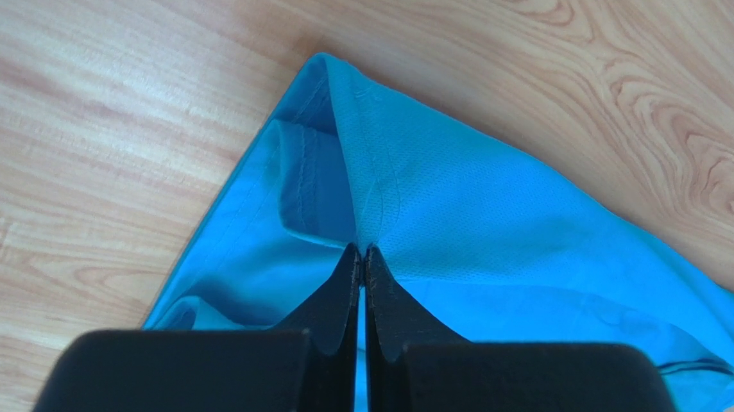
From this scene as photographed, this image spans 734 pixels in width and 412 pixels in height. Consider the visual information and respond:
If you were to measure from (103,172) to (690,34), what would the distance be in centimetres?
30.8

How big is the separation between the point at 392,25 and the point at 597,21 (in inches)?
4.31

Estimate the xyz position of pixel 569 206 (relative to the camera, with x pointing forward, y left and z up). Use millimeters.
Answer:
(229, -111, 0)

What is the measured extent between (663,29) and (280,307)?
0.256 metres

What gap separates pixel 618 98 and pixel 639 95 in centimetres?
1.4

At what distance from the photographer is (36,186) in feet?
0.581

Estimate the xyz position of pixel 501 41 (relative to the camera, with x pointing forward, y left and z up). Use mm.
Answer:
(201, -65, 80)

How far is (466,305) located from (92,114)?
0.231 meters

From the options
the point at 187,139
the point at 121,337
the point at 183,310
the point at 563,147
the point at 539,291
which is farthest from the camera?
the point at 539,291

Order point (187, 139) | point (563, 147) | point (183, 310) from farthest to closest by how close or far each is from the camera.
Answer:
1. point (563, 147)
2. point (183, 310)
3. point (187, 139)

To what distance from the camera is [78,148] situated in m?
0.175

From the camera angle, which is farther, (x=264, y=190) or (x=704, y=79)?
(x=704, y=79)

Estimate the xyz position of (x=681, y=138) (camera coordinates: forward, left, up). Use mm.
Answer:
(260, -198, 43)

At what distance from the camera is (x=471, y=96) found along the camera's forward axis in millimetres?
211

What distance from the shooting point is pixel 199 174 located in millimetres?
193

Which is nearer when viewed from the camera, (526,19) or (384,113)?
(384,113)

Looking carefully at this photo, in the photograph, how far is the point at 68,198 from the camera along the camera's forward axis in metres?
0.183

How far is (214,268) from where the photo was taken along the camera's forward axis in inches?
8.39

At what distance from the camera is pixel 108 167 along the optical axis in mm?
181

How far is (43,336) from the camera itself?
21.0 cm

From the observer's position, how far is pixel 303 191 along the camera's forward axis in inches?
7.42

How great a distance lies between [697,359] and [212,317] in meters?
0.404

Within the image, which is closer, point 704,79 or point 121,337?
point 121,337
